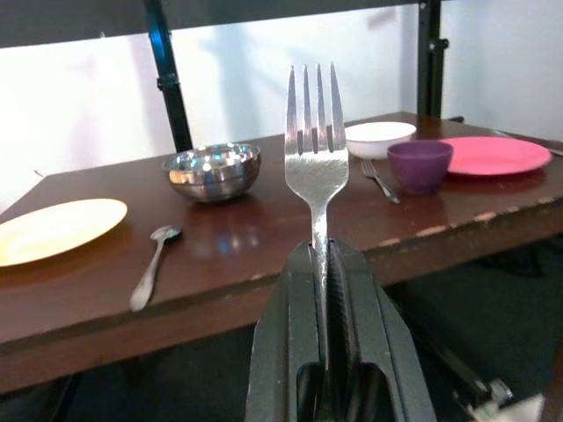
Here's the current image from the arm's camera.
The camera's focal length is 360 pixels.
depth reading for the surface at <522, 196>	44.5cm
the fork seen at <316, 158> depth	12.4cm
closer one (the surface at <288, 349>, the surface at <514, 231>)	the surface at <288, 349>
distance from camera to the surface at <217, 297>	36.3cm
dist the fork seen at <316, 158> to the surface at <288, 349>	7.3cm
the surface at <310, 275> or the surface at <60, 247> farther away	the surface at <60, 247>
